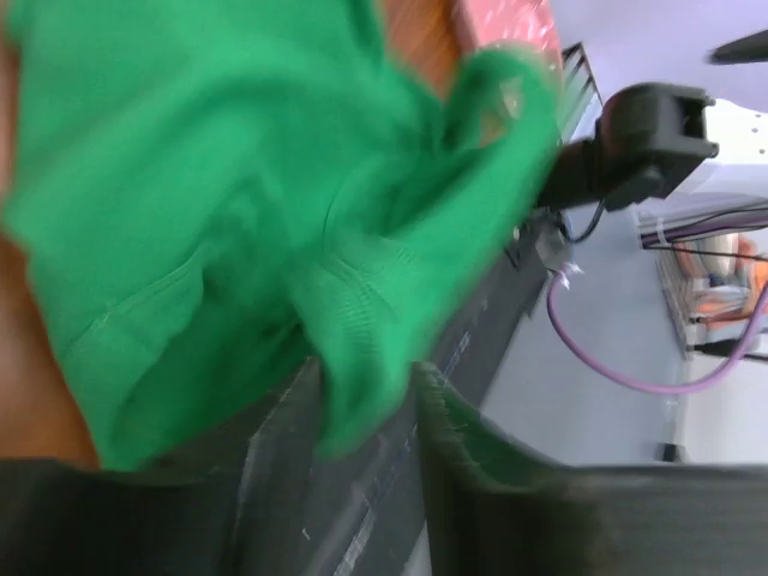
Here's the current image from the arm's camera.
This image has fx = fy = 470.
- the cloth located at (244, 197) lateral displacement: Left by 6 centimeters.
